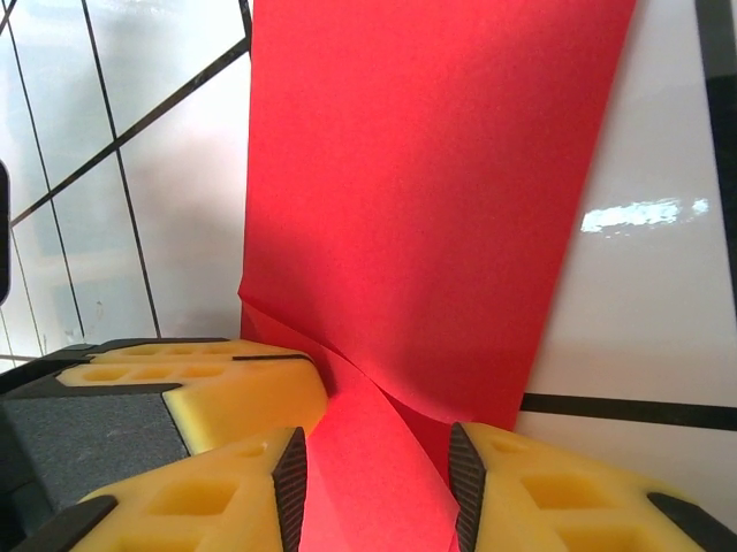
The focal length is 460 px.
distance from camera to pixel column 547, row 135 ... 0.081 m
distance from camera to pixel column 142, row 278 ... 0.199 m
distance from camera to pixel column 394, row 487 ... 0.121 m
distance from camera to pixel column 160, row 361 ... 0.122 m
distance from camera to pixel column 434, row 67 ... 0.092 m
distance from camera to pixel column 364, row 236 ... 0.112 m
